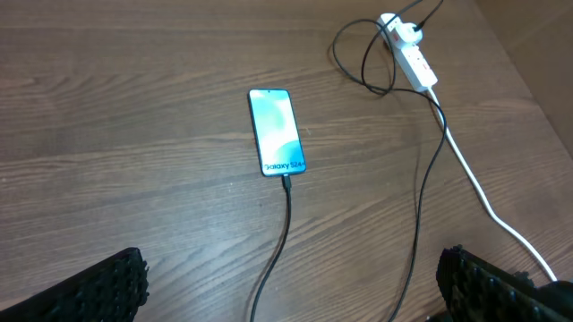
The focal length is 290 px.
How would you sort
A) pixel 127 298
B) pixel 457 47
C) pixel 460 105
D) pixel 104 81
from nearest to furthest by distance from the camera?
pixel 127 298 → pixel 104 81 → pixel 460 105 → pixel 457 47

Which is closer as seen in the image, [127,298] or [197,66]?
[127,298]

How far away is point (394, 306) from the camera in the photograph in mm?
454

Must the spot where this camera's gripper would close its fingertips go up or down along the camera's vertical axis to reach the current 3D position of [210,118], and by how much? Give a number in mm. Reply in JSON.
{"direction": "up", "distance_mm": 103}

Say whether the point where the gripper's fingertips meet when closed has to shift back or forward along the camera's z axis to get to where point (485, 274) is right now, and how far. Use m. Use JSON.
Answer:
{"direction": "back", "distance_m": 0.023}

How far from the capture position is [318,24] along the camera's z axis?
0.635 meters

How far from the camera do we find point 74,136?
39.0cm

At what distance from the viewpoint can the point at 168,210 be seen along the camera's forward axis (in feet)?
1.297

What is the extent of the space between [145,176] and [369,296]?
376 mm

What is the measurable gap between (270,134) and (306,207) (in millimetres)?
134

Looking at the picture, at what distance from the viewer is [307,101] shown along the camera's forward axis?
21.45 inches

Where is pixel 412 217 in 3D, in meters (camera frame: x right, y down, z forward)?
(0.227, 0.102, 0.527)

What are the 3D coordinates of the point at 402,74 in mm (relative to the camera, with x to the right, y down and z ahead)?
(265, -200, 666)

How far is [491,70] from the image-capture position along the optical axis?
80.5cm

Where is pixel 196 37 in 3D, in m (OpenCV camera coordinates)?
(-0.162, -0.222, 0.516)

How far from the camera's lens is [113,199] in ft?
1.240

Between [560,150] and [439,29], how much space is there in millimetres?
458

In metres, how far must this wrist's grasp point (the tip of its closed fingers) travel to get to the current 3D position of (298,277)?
0.353

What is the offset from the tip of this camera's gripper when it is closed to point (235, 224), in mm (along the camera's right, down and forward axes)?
(-74, 56, 323)

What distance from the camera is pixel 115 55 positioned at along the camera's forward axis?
0.452 m

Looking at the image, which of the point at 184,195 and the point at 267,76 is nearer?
the point at 184,195

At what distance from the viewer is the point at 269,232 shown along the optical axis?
1.414 feet

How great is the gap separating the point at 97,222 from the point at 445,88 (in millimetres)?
752

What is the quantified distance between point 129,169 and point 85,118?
9.6 centimetres

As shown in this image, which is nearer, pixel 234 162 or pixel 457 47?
pixel 234 162

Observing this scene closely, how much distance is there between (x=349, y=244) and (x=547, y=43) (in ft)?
2.705

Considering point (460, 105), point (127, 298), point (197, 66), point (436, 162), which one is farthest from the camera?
point (460, 105)
